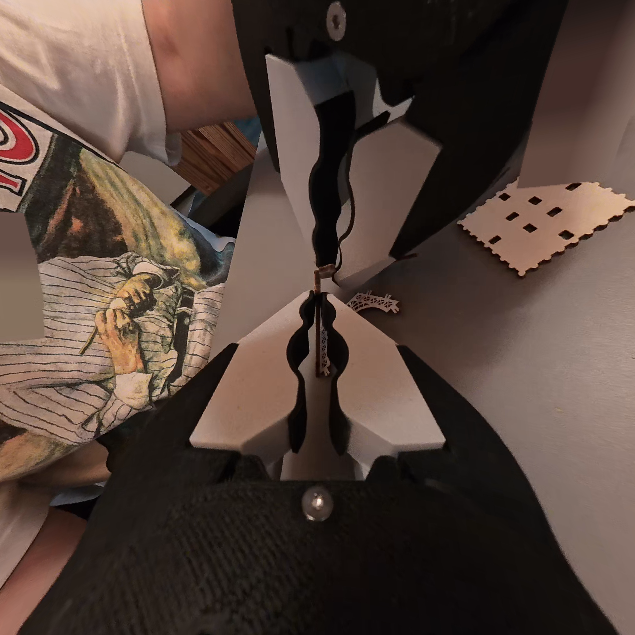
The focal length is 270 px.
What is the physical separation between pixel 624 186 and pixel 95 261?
14.81 inches

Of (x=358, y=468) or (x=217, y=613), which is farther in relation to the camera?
(x=358, y=468)

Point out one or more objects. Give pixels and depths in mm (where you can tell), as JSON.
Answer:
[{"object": "thin lattice strip", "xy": [323, 347]}, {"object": "perforated square plate", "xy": [546, 223], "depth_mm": 120}, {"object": "grey desk", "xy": [515, 378], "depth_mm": 108}]

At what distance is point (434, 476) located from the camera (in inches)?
2.26

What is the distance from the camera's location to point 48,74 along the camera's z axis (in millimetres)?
230

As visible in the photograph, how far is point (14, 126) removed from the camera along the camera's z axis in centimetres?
22.5

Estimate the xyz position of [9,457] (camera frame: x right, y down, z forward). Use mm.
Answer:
(-238, 108, 205)

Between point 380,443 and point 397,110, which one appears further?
point 397,110

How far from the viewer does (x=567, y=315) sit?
0.346ft

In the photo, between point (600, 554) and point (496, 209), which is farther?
point (496, 209)

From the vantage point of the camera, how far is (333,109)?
0.282 feet

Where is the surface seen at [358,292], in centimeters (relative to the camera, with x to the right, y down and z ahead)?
(2.6, -1.6, 17.1)

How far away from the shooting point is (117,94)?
253 mm

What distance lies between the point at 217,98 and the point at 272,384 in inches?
12.54

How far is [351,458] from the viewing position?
0.442 feet

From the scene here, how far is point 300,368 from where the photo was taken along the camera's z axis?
0.176 m

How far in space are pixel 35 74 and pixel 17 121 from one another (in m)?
0.043

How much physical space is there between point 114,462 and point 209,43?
0.402 meters
